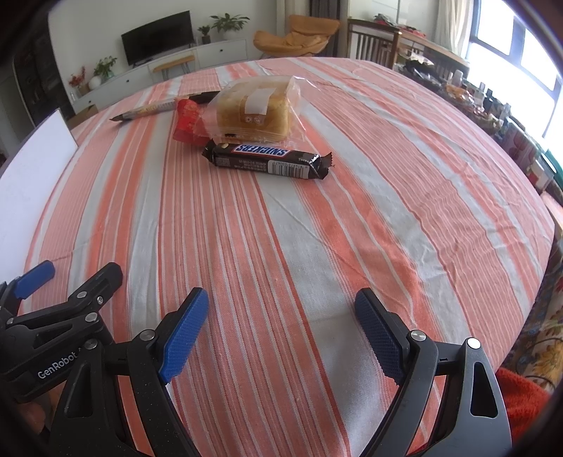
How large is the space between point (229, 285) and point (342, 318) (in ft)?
0.219

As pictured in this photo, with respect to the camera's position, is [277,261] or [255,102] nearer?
[277,261]

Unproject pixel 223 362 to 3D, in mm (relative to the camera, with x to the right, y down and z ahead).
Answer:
(-29, 69, 97)

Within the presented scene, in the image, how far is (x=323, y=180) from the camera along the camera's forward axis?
169mm

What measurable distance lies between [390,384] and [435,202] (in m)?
0.150

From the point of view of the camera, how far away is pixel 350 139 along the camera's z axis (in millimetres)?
204

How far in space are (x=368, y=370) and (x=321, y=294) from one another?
2.07 inches

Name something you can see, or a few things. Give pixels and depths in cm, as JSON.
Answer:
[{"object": "bagged bread", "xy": [255, 111], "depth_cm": 16.4}, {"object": "snack packet", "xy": [186, 121], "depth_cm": 19.0}]

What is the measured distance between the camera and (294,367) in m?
0.096

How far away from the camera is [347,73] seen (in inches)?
14.50

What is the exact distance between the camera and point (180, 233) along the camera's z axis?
0.144m

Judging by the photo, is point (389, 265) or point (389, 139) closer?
point (389, 265)

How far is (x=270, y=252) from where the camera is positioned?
134 mm

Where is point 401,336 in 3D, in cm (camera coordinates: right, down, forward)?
(4.7, 4.0, 6.7)

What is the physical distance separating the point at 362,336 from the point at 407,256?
63mm

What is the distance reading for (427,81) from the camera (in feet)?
1.630

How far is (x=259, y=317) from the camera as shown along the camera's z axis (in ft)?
0.367

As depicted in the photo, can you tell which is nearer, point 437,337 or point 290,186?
point 437,337
